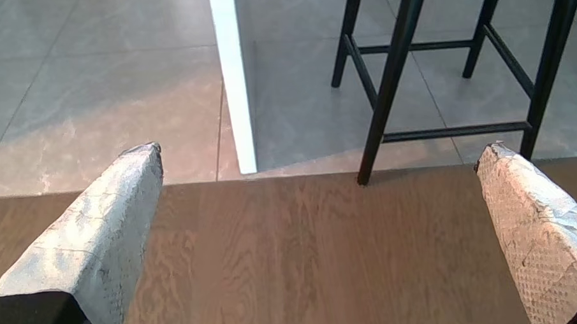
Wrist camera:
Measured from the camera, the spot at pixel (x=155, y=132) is 1135mm away.
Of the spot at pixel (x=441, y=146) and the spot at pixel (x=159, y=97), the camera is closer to the spot at pixel (x=441, y=146).
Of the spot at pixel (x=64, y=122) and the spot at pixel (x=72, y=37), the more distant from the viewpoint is the spot at pixel (x=72, y=37).
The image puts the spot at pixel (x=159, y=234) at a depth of 920mm.
